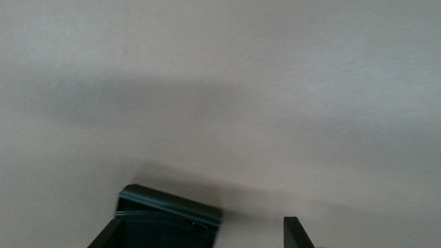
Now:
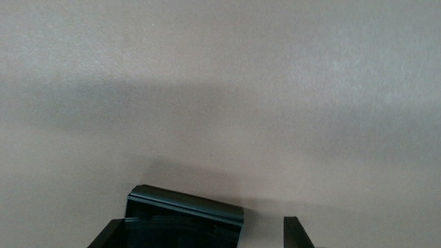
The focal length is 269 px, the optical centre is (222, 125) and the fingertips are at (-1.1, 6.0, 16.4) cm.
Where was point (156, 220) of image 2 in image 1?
[142, 215]
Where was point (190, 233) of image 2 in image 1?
[172, 230]
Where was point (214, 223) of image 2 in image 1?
[195, 222]
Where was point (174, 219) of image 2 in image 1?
[159, 215]
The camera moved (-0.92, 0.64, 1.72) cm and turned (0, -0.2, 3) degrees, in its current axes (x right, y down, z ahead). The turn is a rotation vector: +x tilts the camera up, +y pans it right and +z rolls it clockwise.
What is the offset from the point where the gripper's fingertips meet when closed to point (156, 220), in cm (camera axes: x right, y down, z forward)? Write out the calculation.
Same point in image 1: (142, 215)
Lens distortion: small
Without the rotation = (142, 215) rotated by (0, 0.2, -3) degrees = (148, 219)
Parallax in x = 148 − 156 = -8 px, too small to triangulate
Estimated depth ≈ 15.2 cm
Right of the camera = (x − centre x) × depth / focal length = (156 − 222) × 15.2 / 269 = -3.7 cm
Down from the camera = (y − centre y) × depth / focal length = (220 − 125) × 15.2 / 269 = 5.4 cm
Offset = (right, down, depth) − fingertips = (-3.7, 5.4, 15.2) − (-1.1, 6.0, 16.4) = (-2.6, -0.6, -1.2) cm
Between the fingers? maybe
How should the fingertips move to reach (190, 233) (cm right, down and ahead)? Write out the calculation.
Same point in image 1: (172, 230)
Lens distortion: small
Without the rotation = (172, 230) rotated by (0, 0.2, -3) degrees = (179, 232)
Parallax in x = 179 − 190 = -11 px
Pixels from centre = 179 − 222 = -43 px
Depth = (focal length × move right − pixels from centre × move ahead) / parallax = (269 × (-0.92) − (-43) × 1.72) / (-11) = (-247.48 − (-73.96)) / (-11) = -173.52 / (-11) = 15.8 cm
Right of the camera = (x − centre x) × depth / focal length = (190 − 222) × 15.8 / 269 = -1.9 cm
Down from the camera = (y − centre y) × depth / focal length = (233 − 125) × 15.8 / 269 = 6.3 cm
Offset = (right, down, depth) − fingertips = (-1.9, 6.3, 15.8) − (-1.1, 6.0, 16.4) = (-0.8, 0.3, -0.6) cm
Between the fingers? yes
